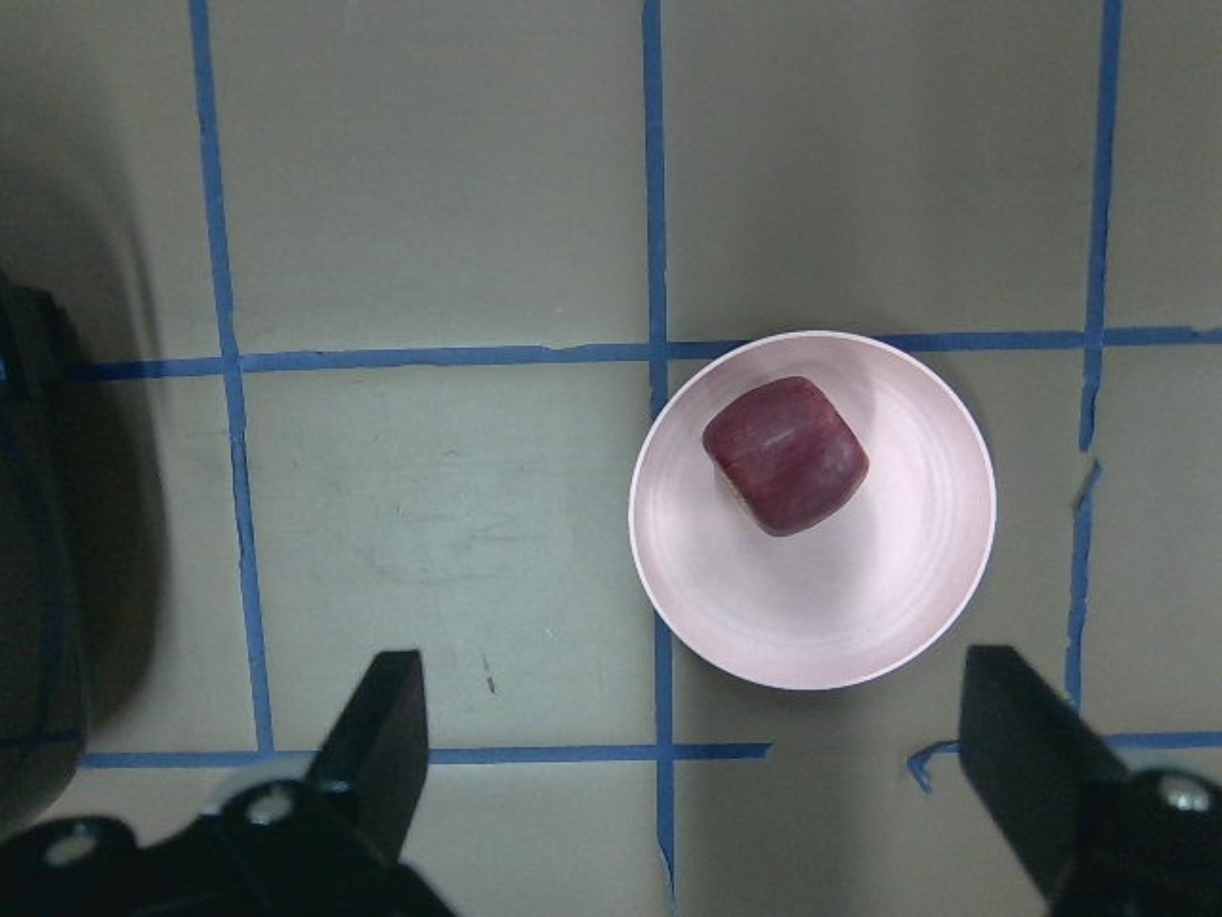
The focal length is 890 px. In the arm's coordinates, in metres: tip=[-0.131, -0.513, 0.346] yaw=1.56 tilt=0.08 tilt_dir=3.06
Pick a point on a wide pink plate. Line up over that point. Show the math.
Wide pink plate: at (825, 606)
Going straight down, the gripper lands at: (658, 450)
Offset right in the picture ~ 0.094 m
Offset up in the picture ~ -0.092 m
Picture right, in the arm's axes = (cos(yaw), sin(yaw)) = (cos(1.56), sin(1.56)) = (0.011, 1.000)
Picture up, in the arm's axes = (-sin(yaw), cos(yaw)) = (-1.000, 0.011)
Move = offset right * picture right + offset up * picture up = 0.094 * (0.011, 1.000) + (-0.092) * (-1.000, 0.011) = (0.093, 0.093) m
New position = tip + move = (-0.131, -0.513) + (0.093, 0.093) = (-0.038, -0.420) m
Length of the move = sqrt(0.093**2 + 0.093**2) = 0.132 m
Lined up already (within 0.02 m)? 0.132 >= 0.02, so no
